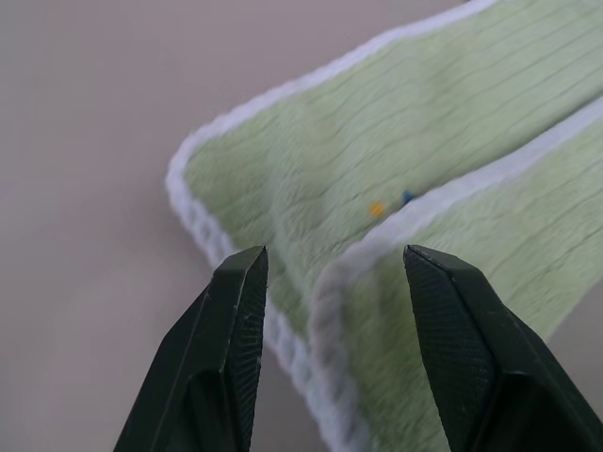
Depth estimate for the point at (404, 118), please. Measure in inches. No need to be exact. Approximately 6 in.
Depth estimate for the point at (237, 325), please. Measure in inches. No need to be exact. Approximately 3 in.
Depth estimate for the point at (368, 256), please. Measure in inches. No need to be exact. Approximately 4 in.
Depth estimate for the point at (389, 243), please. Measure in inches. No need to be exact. Approximately 4 in.
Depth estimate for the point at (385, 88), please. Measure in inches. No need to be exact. Approximately 6 in.
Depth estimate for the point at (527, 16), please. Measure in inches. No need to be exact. Approximately 7 in.
